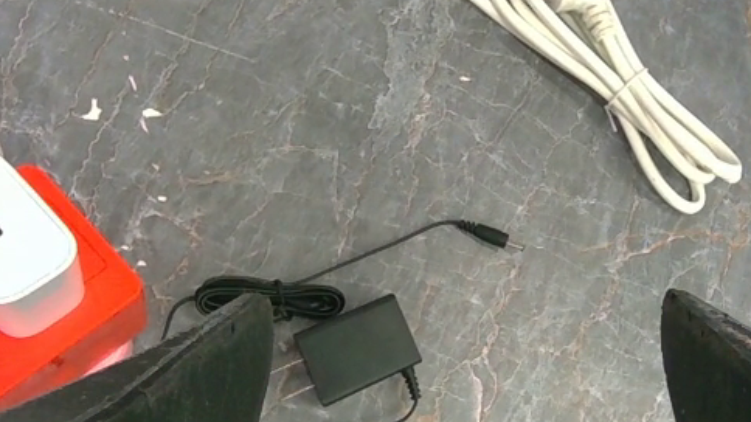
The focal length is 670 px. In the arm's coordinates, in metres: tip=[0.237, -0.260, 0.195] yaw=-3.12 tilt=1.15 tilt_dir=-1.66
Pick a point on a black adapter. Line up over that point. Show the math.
Black adapter: at (359, 346)
Spot straight below the gripper: (382, 352)
Offset right in the image ≈ -0.011 m
Offset up in the image ≈ 0.002 m
Image right, in the arm's axes = (cos(yaw), sin(yaw)) = (cos(-3.12), sin(-3.12)) = (-1.000, -0.022)
Image up, in the arm's axes = (-sin(yaw), cos(yaw)) = (0.022, -1.000)
Move = offset right · image right + offset up · image up = -0.011 · (-1.000, -0.022) + 0.002 · (0.022, -1.000) = (0.011, -0.002) m
New position = tip + move = (0.237, -0.260) + (0.011, -0.002) = (0.248, -0.262) m
Distance to move = √(0.011² + (-0.002)²) = 0.011 m
Lined up to begin with (within 0.02 m)? 0.011 < 0.02, so yes
